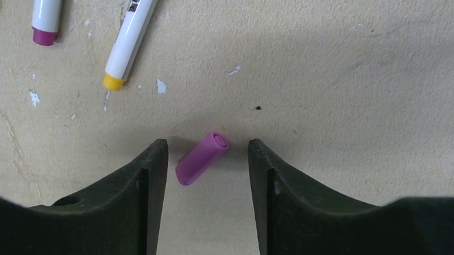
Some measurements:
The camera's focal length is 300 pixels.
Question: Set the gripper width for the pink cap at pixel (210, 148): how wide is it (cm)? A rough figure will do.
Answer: 1 centimeter.

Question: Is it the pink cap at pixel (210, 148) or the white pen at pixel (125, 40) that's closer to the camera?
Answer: The white pen.

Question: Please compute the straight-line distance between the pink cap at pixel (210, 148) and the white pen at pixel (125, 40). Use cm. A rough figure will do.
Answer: 6 centimeters.

